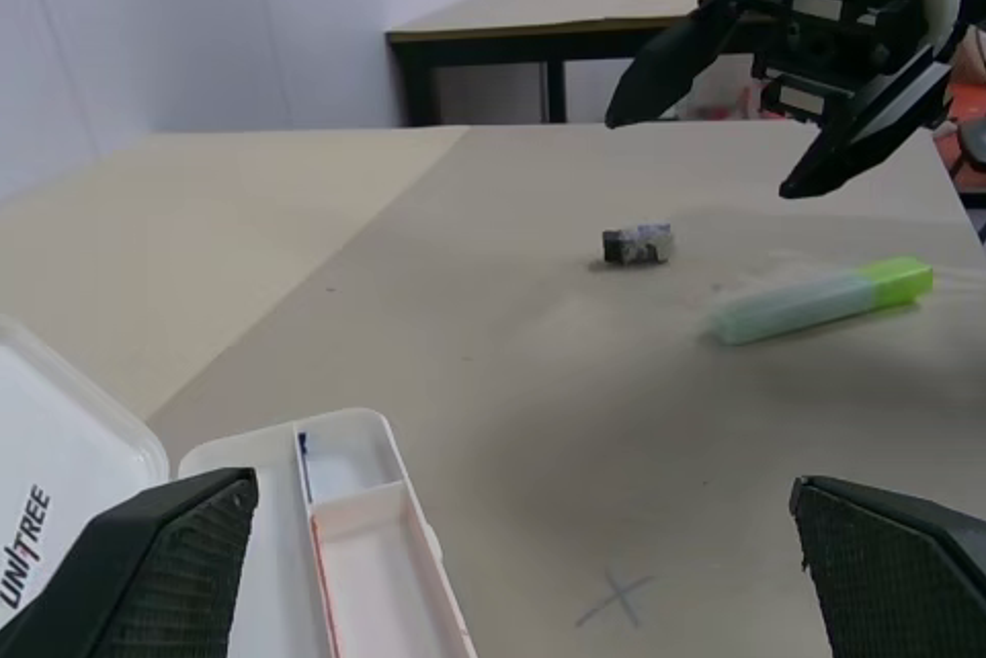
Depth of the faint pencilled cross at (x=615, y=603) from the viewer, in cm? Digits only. 25.0
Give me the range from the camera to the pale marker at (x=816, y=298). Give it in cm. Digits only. 38.4
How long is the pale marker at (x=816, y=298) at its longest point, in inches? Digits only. 4.4
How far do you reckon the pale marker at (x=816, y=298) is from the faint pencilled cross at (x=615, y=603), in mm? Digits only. 216
